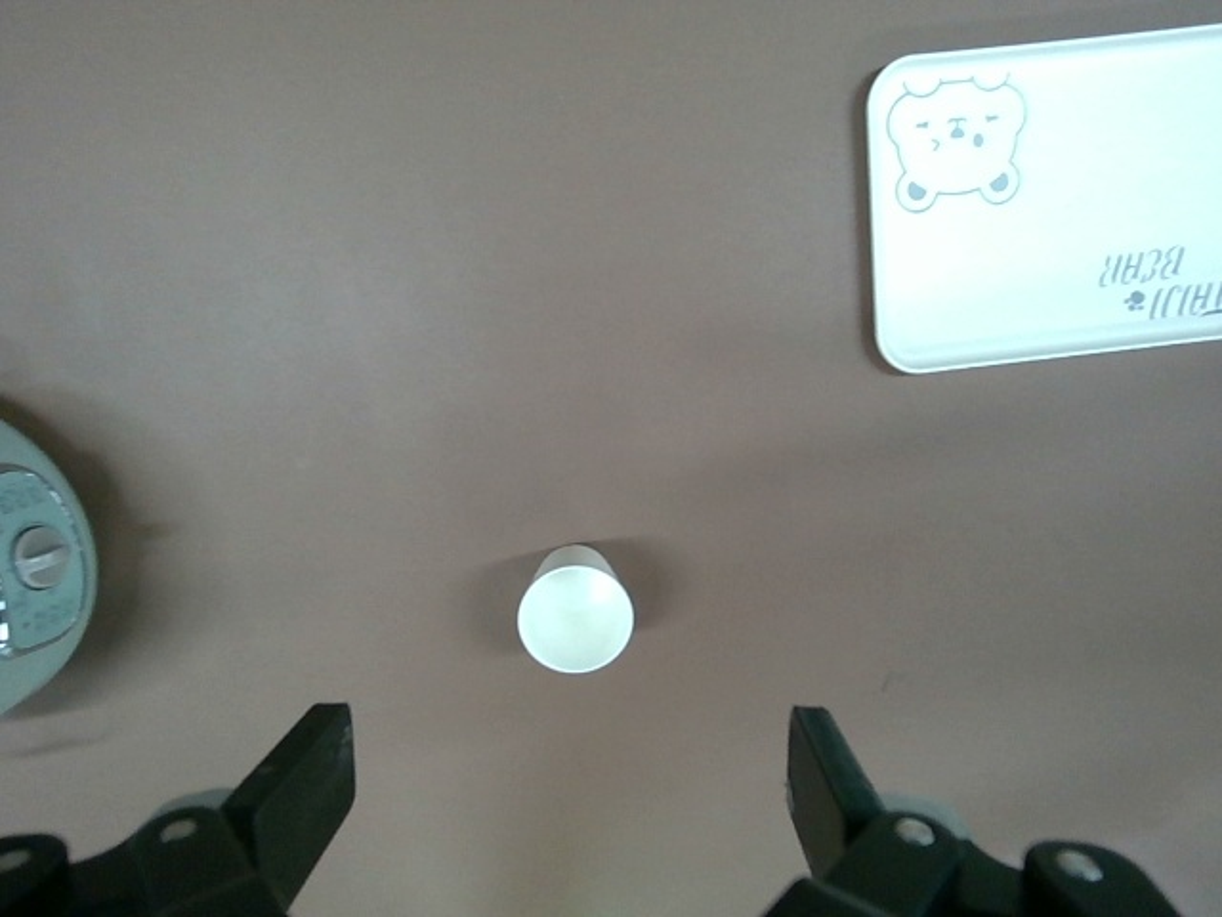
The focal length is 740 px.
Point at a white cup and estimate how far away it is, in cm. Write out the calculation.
Position in the image: (575, 612)
Endpoints: (531, 587), (626, 639)
Apparent span = √((626 − 531)² + (639 − 587)²) = 108 px
Physical span ≈ 7.4 cm
Depth = focal length × physical span ÷ apparent span = 740 × 7.4 ÷ 108 = 50.7 cm
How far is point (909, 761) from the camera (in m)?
0.629
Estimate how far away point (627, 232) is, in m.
0.532
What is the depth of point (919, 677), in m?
0.614
